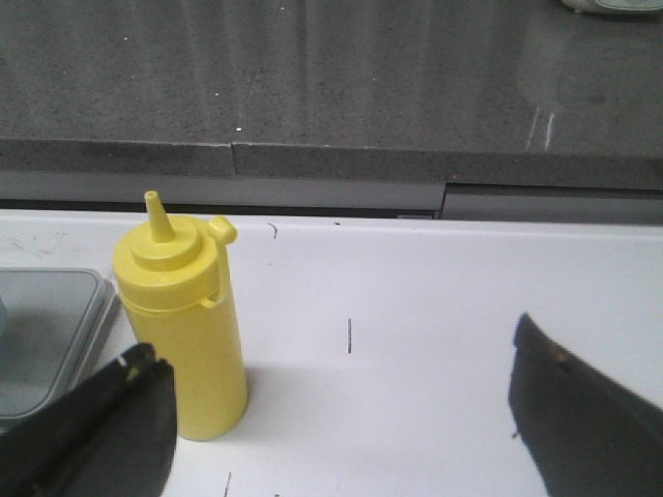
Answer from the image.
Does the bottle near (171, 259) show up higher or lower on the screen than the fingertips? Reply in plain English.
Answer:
The bottle near (171, 259) is higher in the frame.
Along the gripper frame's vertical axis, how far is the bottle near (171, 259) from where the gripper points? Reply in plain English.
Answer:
Move 0.035 m down.
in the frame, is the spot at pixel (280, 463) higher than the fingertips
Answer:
No.
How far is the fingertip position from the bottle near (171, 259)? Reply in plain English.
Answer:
My estimate: 0.177 m.
